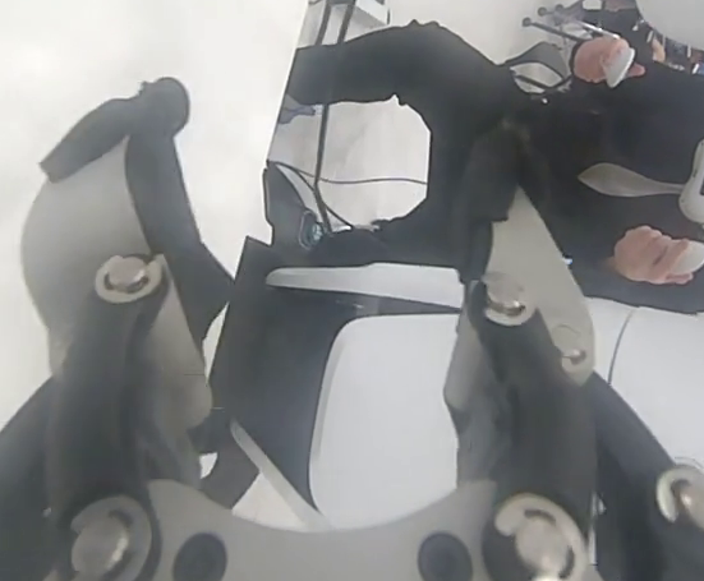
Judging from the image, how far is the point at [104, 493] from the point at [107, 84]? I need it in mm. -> About 253 mm
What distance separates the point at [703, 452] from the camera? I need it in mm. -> About 327 mm
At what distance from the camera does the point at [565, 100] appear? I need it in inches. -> About 43.5 in
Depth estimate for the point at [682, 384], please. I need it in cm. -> About 34.8 cm
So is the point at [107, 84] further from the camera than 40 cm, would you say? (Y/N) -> N
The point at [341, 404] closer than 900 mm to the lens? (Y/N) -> Y
